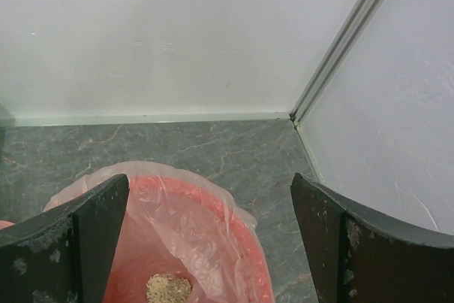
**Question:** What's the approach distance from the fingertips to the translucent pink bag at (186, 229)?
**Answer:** 2.8 in ahead.

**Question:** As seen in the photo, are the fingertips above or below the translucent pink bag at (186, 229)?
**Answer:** In the photo, the fingertips are above the translucent pink bag at (186, 229).

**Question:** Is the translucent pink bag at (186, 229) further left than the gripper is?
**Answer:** Yes

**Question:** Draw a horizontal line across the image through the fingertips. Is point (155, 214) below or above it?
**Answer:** Point (155, 214) appears below the fingertips in the image.

